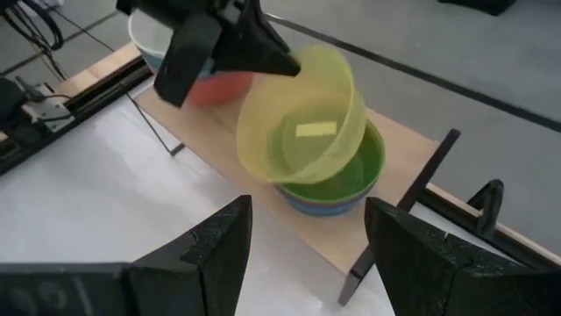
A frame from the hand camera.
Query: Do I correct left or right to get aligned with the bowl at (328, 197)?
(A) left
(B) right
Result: (B) right
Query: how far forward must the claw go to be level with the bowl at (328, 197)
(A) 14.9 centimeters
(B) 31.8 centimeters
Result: (A) 14.9 centimeters
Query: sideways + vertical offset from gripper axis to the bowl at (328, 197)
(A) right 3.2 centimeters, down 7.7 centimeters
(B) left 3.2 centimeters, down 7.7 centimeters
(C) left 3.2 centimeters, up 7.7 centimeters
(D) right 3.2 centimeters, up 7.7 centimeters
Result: (A) right 3.2 centimeters, down 7.7 centimeters
